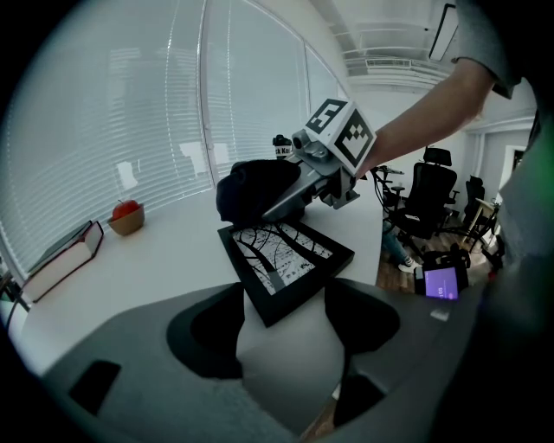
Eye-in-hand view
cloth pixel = 254,189
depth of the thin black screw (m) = thin black screw not visible
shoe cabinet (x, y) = no shoe cabinet in view
